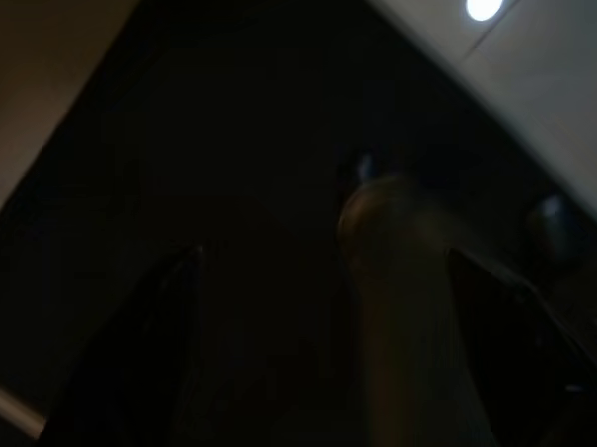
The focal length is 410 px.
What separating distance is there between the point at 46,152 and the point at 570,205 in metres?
0.816

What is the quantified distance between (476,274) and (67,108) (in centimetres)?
68.7

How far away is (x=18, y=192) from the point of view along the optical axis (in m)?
0.658

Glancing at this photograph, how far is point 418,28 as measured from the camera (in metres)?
0.555

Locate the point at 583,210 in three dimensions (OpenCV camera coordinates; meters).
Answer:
(0.431, -0.020, 0.610)

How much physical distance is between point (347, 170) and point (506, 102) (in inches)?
9.52

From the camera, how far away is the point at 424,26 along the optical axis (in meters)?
0.554

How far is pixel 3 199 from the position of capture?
66.1 centimetres

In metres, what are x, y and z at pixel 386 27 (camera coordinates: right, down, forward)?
(0.120, -0.269, 0.555)

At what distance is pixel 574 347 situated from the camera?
74 mm

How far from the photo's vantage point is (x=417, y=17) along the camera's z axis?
0.552m

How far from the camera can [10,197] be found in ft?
2.164

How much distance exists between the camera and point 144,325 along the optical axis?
0.255 ft

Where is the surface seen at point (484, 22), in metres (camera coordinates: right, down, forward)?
(0.252, -0.274, 0.549)

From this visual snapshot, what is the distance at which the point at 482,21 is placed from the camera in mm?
549
